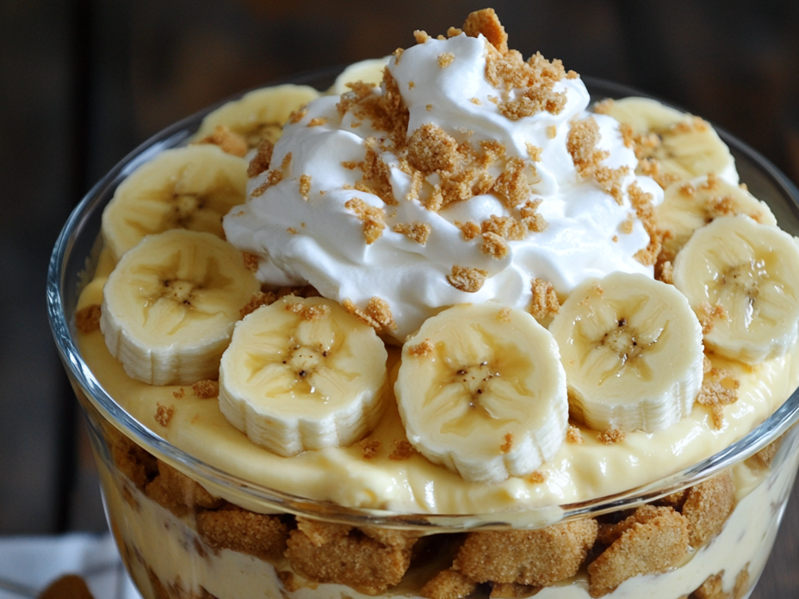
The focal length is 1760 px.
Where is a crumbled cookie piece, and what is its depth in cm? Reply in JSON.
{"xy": [527, 552], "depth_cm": 35.3}
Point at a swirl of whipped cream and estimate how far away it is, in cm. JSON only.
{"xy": [446, 188], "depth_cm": 38.7}
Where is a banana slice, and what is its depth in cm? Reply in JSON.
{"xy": [483, 392], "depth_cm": 36.9}
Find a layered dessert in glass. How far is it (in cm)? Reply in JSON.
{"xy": [449, 396], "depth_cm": 36.6}
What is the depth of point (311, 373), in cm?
37.2
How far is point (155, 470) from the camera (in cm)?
37.5
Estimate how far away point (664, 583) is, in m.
0.37
